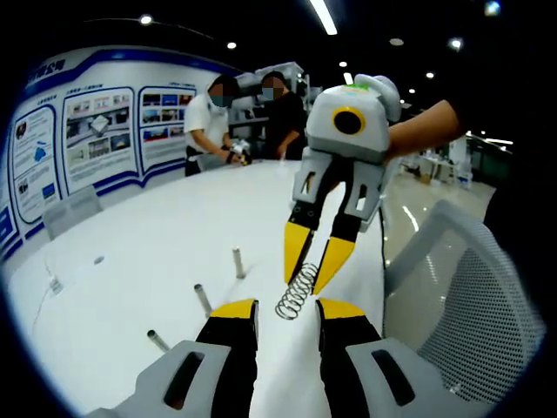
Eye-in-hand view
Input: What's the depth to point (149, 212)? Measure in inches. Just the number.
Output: 22.7
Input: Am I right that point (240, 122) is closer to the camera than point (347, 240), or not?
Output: No.
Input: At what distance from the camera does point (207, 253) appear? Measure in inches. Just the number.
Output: 13.9
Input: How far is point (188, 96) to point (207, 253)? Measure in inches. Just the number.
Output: 106.0
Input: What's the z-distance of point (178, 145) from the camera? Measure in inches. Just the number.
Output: 83.2
